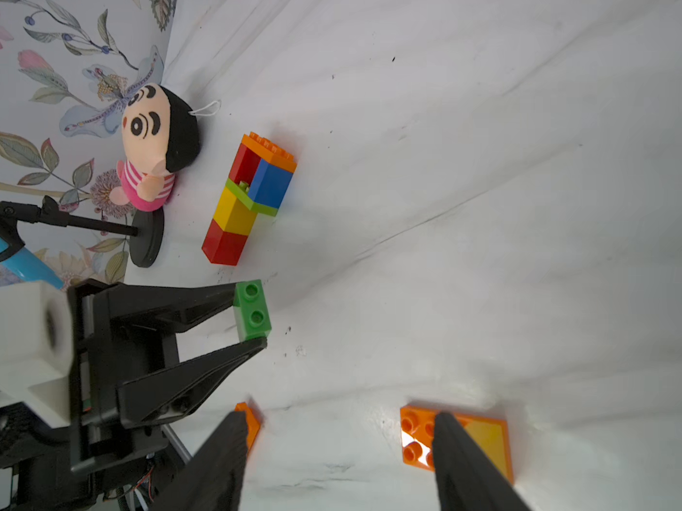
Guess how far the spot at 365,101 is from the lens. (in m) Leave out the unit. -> 0.280
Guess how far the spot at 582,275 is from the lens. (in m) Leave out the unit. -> 0.170
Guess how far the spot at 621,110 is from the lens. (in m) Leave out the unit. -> 0.167
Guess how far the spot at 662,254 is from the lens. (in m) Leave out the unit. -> 0.152
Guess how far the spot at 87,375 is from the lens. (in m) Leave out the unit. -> 0.175
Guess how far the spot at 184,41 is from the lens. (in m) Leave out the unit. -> 0.570
